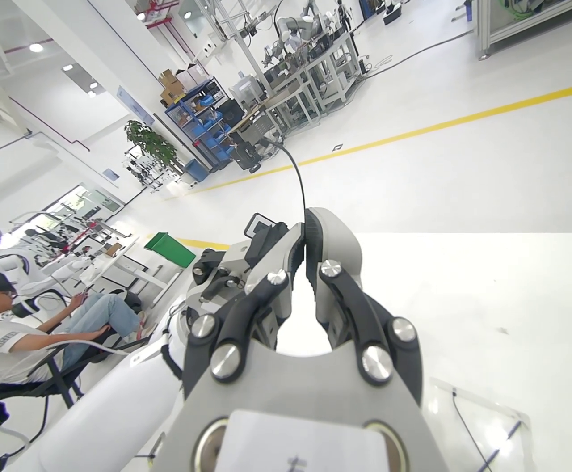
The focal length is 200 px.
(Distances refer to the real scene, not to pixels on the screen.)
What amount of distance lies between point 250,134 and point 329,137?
1.907 m

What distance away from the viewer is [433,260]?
410mm

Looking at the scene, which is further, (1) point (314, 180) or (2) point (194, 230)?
(2) point (194, 230)

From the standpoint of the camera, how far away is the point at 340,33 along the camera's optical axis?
3.667m

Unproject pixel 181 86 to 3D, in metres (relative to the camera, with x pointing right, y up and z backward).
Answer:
(-2.752, 3.044, -4.518)

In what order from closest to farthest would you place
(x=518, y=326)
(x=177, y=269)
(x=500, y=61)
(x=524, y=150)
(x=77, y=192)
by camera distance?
(x=518, y=326), (x=524, y=150), (x=500, y=61), (x=177, y=269), (x=77, y=192)

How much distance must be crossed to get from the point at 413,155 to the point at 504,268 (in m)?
1.641

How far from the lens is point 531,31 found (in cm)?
199.3

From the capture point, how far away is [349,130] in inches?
108.39

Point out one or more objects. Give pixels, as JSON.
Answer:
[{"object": "black zip tie", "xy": [299, 178]}]

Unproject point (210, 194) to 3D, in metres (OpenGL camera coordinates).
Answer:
(-1.990, 0.574, -4.278)

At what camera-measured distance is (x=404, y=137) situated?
1958 millimetres

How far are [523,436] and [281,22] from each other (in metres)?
4.079

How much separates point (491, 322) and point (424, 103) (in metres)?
2.576

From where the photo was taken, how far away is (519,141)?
1277mm

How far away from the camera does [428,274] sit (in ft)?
1.303

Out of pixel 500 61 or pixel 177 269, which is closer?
pixel 500 61

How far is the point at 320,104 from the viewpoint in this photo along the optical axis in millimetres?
3673
